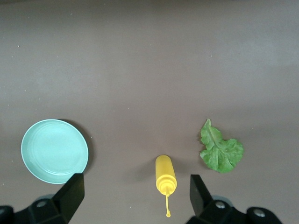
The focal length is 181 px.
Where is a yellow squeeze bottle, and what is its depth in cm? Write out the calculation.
Position in the image: (165, 175)
Endpoints: (156, 186), (176, 185)
Span in the image = √((176 - 156)² + (186 - 185)²) = 20 px
Physical span ≈ 4.7 cm
Distance = focal length × physical span / span in the image = 181 × 4.7 / 20 = 42.5 cm
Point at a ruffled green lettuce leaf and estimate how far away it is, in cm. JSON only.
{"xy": [221, 151], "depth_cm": 53.1}
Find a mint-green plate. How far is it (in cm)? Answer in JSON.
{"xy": [53, 150], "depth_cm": 54.3}
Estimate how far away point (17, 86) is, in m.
0.524
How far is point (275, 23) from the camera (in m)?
0.488
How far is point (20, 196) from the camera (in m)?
0.574
